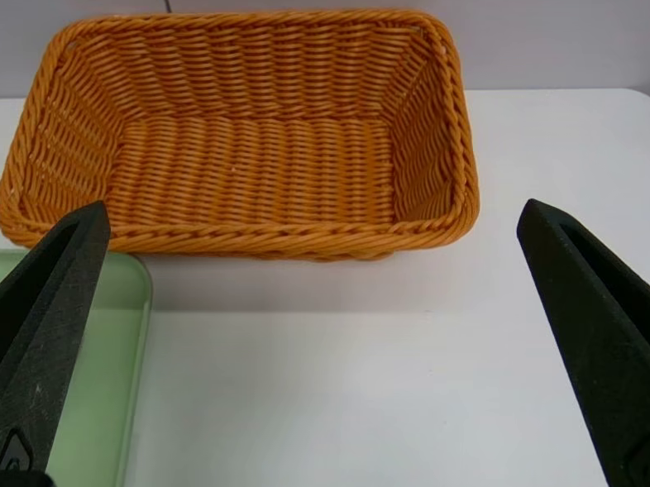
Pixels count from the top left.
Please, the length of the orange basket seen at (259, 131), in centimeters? 30 centimeters
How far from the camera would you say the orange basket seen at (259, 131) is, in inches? 18 inches
